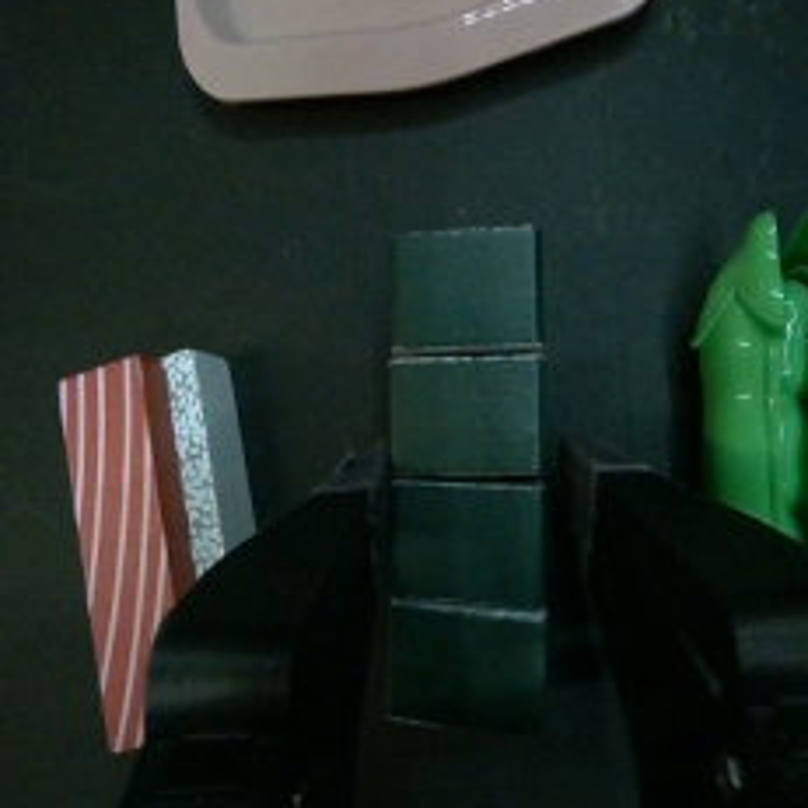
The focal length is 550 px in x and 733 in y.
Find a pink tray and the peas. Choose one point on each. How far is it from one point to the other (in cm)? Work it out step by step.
Pink tray: pixel (414, 22), depth ≈ 16.1 cm
Peas: pixel (781, 358), depth ≈ 12.9 cm
Difference across the image ≈ 11.7 cm
Depth difference = 16.1 - 12.9 = 3.2 cm
Straight-line distance = sqrt(difference across the image^2 + depth difference^2) = sqrt(11.7^2 + 3.2^2) = 12.1 cm
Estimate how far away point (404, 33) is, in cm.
15.8
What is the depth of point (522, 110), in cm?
16.2
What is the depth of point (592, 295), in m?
0.16
